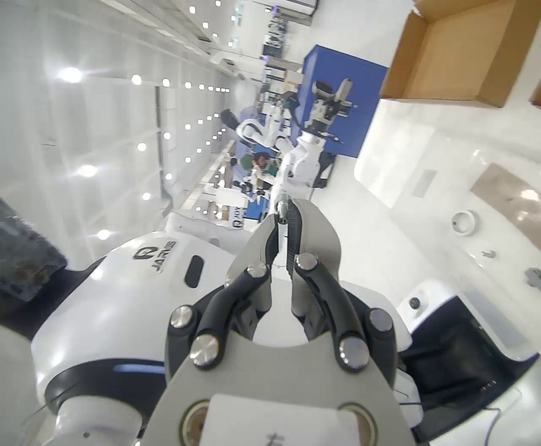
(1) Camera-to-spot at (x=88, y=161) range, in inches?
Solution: around 132.7 inches
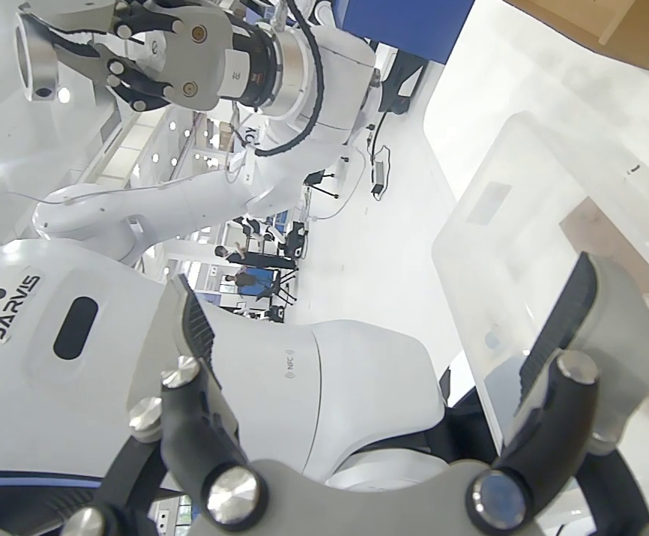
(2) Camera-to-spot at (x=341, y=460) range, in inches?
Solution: around 18.3 inches
